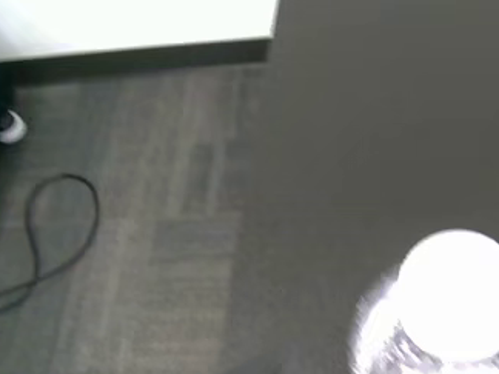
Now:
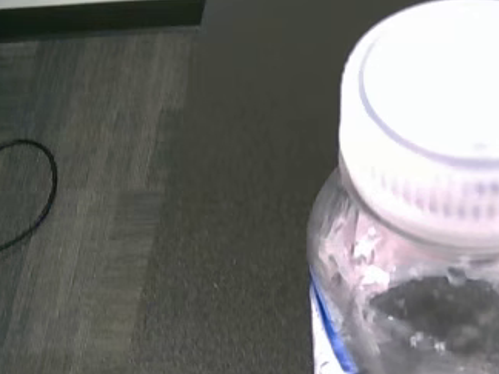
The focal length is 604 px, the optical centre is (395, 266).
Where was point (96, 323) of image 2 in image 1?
[136, 343]
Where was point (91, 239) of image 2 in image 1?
[131, 265]
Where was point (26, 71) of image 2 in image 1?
[70, 112]
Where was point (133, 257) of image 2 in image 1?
[169, 282]
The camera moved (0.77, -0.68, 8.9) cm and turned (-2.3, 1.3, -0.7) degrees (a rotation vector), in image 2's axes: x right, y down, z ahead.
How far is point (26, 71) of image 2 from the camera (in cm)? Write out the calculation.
Same point in image 1: (70, 112)
Lens distortion: too large to triangulate
Depth by eye ≈ 137.3 cm
